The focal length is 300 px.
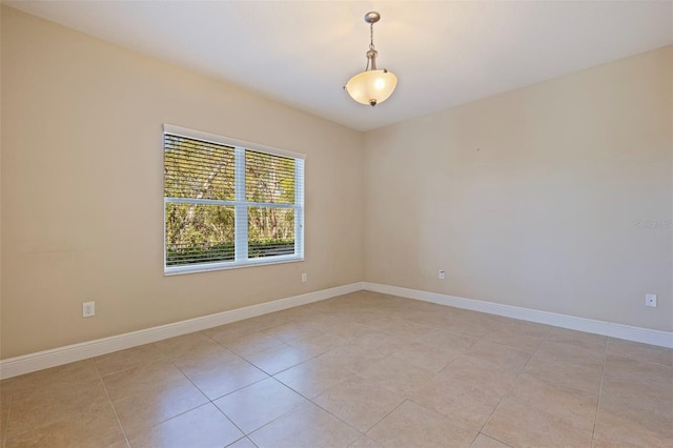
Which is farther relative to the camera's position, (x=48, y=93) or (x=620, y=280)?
(x=620, y=280)

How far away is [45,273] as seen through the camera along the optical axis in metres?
2.32

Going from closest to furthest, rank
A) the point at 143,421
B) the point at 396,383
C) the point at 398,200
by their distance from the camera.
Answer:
the point at 143,421, the point at 396,383, the point at 398,200

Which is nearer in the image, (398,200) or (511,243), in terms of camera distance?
(511,243)

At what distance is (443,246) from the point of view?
4.15 metres

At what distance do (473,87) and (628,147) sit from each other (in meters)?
1.58

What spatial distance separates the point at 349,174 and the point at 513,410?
3.73 m

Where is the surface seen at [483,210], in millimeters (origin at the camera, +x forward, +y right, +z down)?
(3791, 1864, -167)

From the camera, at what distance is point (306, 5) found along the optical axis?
7.01 feet

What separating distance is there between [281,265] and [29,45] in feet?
9.74

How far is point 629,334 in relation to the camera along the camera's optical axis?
284 cm

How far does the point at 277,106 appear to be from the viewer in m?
3.82

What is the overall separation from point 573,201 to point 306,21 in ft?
10.3

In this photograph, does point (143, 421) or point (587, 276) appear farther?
point (587, 276)

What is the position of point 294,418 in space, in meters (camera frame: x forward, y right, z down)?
(1.71, -0.24, 1.11)

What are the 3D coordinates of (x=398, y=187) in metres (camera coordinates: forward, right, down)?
(4.66, 0.96, -0.57)

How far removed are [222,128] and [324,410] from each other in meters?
2.91

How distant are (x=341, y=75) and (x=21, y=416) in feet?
11.5

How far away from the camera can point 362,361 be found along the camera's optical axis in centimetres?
243

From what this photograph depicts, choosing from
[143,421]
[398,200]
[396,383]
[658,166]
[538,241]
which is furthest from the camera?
[398,200]

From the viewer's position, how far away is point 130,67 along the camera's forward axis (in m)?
2.70

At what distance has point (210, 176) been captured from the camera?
3.26 m

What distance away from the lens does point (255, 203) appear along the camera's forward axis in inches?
144
